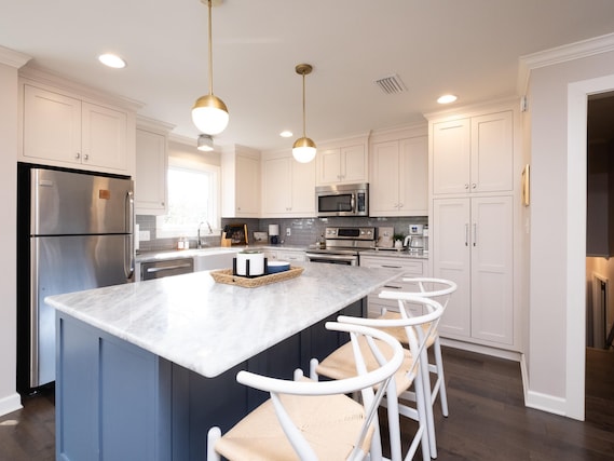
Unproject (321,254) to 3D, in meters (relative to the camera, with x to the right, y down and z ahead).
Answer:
(0.17, 0.31, 4.02)

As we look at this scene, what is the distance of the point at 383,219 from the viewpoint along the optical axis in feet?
13.9

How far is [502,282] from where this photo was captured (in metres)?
3.02

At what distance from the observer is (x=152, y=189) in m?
3.42

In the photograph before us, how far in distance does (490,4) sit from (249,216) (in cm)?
379

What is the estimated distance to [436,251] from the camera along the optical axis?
334 centimetres

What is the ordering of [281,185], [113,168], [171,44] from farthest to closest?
1. [281,185]
2. [113,168]
3. [171,44]

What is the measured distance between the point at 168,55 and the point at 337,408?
238 cm

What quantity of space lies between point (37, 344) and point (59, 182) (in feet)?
3.95

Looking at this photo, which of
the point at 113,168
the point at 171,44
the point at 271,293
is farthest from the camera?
the point at 113,168

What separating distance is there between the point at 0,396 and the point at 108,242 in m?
1.23

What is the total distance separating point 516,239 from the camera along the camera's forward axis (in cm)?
295

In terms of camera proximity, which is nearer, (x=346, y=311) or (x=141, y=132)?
(x=346, y=311)

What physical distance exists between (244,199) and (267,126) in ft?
4.50

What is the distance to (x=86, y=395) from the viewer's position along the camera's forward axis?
128 cm

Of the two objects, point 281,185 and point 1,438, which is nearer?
point 1,438

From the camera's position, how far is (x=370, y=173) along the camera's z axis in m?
4.04

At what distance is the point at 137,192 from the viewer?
3.25 m

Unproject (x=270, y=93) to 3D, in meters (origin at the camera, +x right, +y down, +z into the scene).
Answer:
(-0.33, -1.23, 2.77)

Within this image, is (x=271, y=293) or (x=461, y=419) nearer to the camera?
(x=271, y=293)

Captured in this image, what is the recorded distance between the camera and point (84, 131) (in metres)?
2.54

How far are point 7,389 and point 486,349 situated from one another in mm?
3983

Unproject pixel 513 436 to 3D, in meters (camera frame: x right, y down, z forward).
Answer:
(1.23, 1.23, 1.92)
